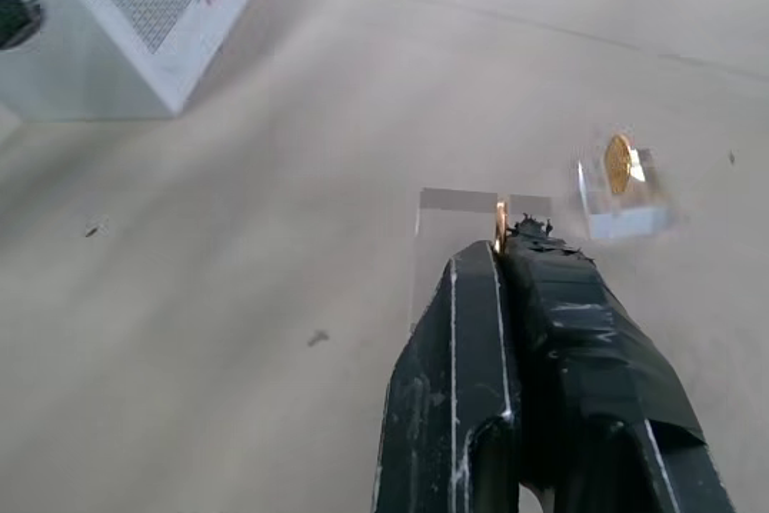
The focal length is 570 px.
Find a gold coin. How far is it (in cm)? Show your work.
Pixel: (621, 165)
Endpoints: (617, 135), (617, 195)
Apparent size = 195 − 135 = 60 px
Actual size ≈ 2.3 cm
Distance from the camera = focal length × actual size / apparent size = 570 × 2.3 / 60 = 21.9 cm
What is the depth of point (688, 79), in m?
0.27
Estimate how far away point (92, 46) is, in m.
0.28
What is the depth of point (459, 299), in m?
0.07
